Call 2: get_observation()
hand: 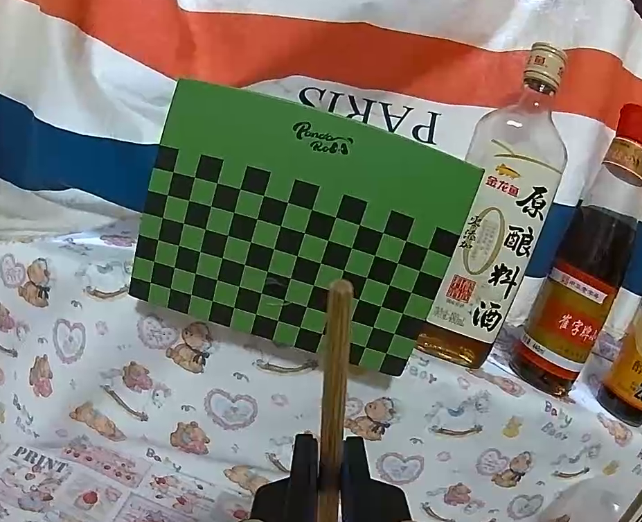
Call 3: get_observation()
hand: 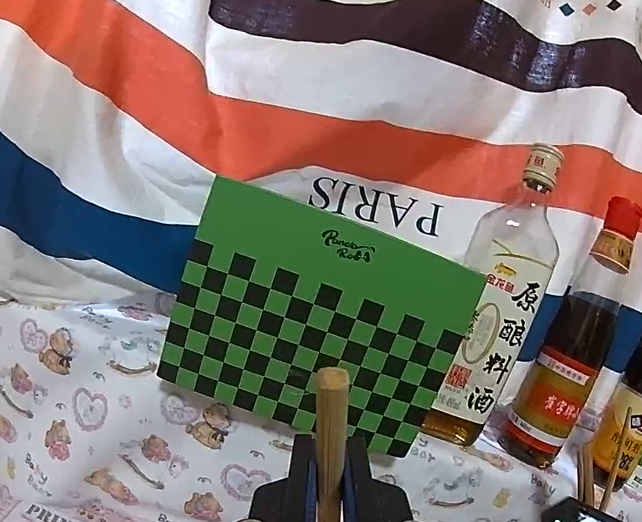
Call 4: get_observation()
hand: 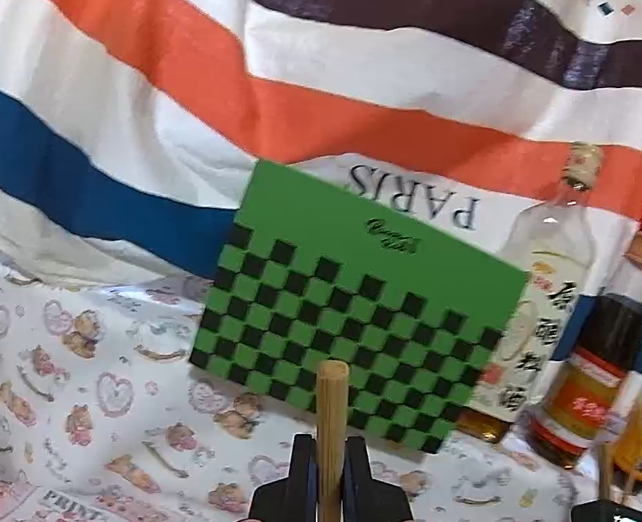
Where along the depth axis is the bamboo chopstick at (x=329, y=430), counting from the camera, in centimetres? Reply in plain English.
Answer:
9.7cm, roughly.
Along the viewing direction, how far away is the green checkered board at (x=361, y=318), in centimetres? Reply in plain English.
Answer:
About 24.1cm from the camera.
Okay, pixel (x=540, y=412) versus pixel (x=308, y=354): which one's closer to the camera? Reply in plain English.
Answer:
Going with pixel (x=308, y=354).
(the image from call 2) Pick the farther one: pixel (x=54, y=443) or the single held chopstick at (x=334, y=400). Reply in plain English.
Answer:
Pixel (x=54, y=443) is deeper.
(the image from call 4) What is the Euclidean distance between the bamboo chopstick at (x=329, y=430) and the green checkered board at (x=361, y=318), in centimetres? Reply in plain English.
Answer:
Looks like 14.6cm.
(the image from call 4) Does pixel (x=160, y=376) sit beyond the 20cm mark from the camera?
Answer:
yep
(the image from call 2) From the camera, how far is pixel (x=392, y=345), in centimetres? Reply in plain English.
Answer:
Its depth is about 24.0cm.
